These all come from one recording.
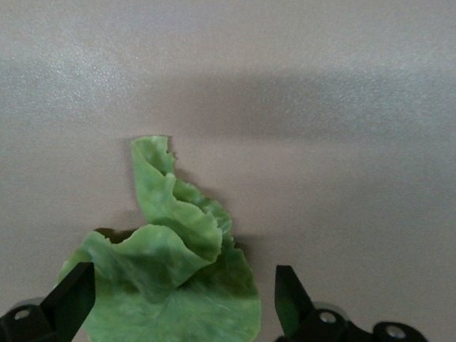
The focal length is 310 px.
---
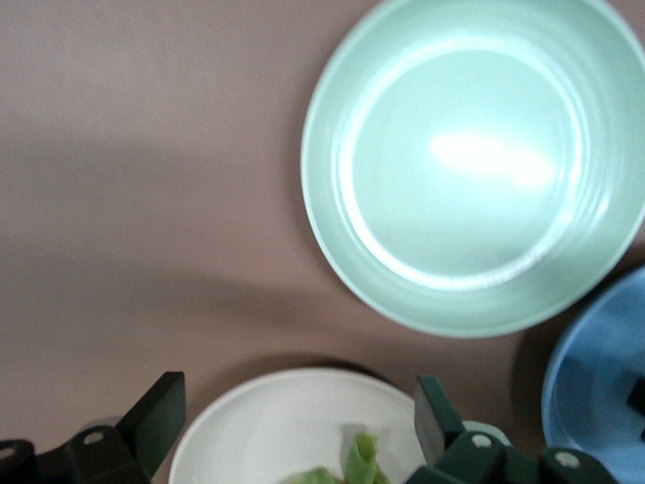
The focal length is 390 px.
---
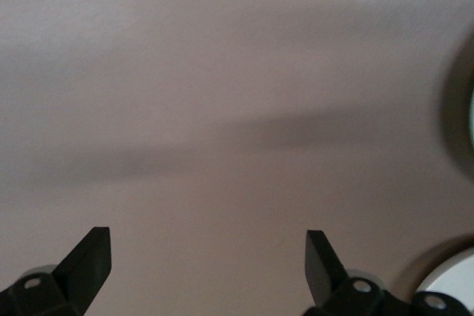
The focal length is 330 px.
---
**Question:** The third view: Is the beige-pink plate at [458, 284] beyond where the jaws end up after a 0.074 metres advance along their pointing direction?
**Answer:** Yes.

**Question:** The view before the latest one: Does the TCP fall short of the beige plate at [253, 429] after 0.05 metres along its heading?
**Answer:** Yes.

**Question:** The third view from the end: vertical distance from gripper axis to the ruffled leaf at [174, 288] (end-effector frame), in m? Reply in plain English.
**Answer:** The gripper's vertical error to the ruffled leaf at [174, 288], expressed in its own frame, is 0.002 metres down.

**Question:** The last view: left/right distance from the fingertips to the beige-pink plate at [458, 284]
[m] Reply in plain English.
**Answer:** Lining my fingers up with the beige-pink plate at [458, 284] takes a sideways move of 0.251 metres right.

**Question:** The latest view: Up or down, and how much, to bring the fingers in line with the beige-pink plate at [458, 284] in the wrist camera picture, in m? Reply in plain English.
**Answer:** Measured in the wrist cam image, the beige-pink plate at [458, 284]'s vertical distance from the end effector's aim line is 0.126 metres down.

